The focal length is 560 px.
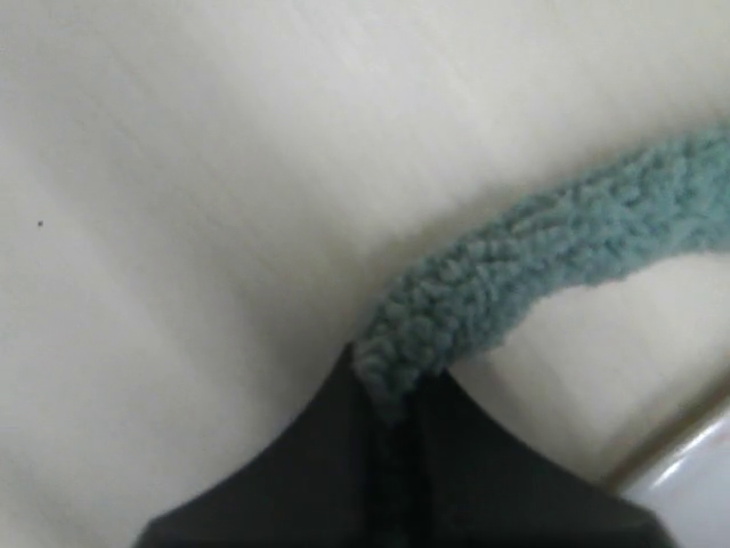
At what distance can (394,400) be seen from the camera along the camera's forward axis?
0.106 m

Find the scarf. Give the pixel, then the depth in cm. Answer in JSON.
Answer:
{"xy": [548, 257], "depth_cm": 10.9}

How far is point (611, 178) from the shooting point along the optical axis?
10.8 centimetres

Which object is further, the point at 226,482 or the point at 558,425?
the point at 558,425

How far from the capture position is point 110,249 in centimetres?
11.7

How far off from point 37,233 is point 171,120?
37 mm

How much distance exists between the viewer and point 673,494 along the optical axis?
0.409 feet

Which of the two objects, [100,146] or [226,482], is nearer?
[226,482]

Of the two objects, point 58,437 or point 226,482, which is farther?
point 58,437

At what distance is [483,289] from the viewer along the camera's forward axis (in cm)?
10.9

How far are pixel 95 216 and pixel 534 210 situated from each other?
0.291 ft

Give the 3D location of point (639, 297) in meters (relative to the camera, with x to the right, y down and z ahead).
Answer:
(0.058, 0.010, 0.120)

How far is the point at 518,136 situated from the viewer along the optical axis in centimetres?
11.4

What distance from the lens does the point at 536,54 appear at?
11.2 cm

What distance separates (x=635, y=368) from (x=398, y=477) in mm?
57

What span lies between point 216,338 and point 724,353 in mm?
109

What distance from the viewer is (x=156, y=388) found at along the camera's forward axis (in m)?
0.122

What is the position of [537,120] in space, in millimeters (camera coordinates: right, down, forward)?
(35, -26, 113)
